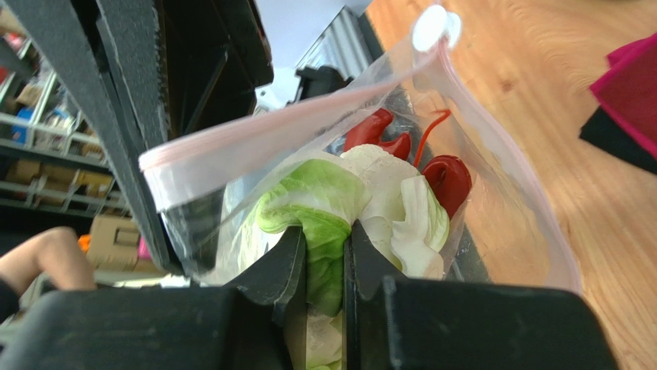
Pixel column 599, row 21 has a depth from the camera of 324 millimeters.
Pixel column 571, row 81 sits 331 millimeters from the camera.
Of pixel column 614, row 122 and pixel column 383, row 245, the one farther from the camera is pixel column 614, row 122.
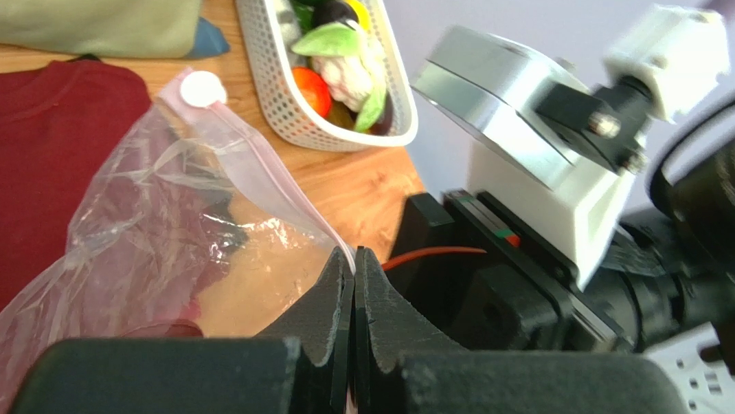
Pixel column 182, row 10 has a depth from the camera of 429 millimeters.
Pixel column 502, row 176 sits 150 millimeters from the camera.
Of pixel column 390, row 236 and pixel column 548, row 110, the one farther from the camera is pixel column 390, row 236.
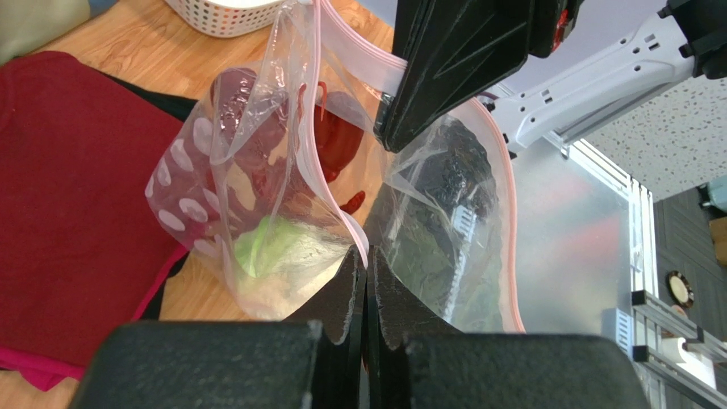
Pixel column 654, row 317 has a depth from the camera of 695 millimeters.
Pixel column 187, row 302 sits 382 millimeters from the camera.
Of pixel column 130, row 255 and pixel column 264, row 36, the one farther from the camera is pixel column 264, row 36.
